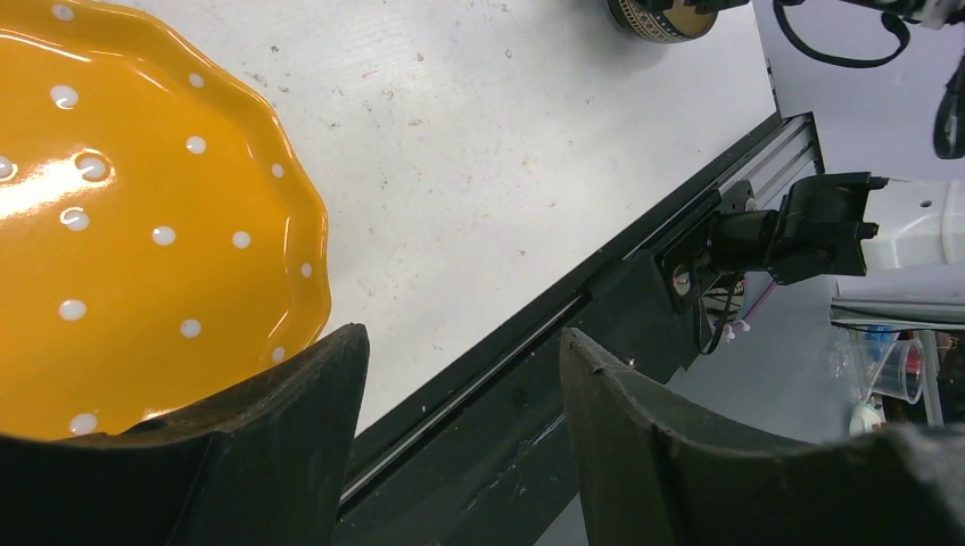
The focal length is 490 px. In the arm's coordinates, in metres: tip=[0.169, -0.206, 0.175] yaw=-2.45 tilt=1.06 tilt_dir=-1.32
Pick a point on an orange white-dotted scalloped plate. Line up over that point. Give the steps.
Orange white-dotted scalloped plate: pixel (165, 281)
Spot straight below the gripper: (300, 313)
Error right in the image ≈ -0.070 m
Error up in the image ≈ 0.016 m
Image right, in the arm's axes = (cos(yaw), sin(yaw)) = (cos(-2.45), sin(-2.45)) = (-0.770, -0.638)
Image up, in the arm's axes = (-sin(yaw), cos(yaw)) = (0.638, -0.770)
Move = error right × image right + error up × image up = -0.070 × (-0.770, -0.638) + 0.016 × (0.638, -0.770) = (0.064, 0.032) m
Goal = tip + move = (0.169, -0.206) + (0.064, 0.032) = (0.233, -0.174) m
Length of the move = √(0.064² + 0.032²) = 0.072 m
Lined up before the move (within 0.02 m)? 0.072 ≥ 0.02, so no
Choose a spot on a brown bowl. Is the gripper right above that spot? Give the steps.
Brown bowl: pixel (675, 25)
Spot straight below the gripper: (300, 313)
Error right in the image ≈ 0.275 m
Error up in the image ≈ 0.230 m
Image right, in the arm's axes = (cos(yaw), sin(yaw)) = (cos(-2.45), sin(-2.45)) = (-0.770, -0.638)
Image up, in the arm's axes = (-sin(yaw), cos(yaw)) = (0.638, -0.770)
Move = error right × image right + error up × image up = 0.275 × (-0.770, -0.638) + 0.230 × (0.638, -0.770) = (-0.065, -0.353) m
Goal = tip + move = (0.169, -0.206) + (-0.065, -0.353) = (0.104, -0.559) m
Length of the move = √((-0.065)² + (-0.353)²) = 0.359 m
Lined up (within 0.02 m)? 0.359 ≥ 0.02, so no
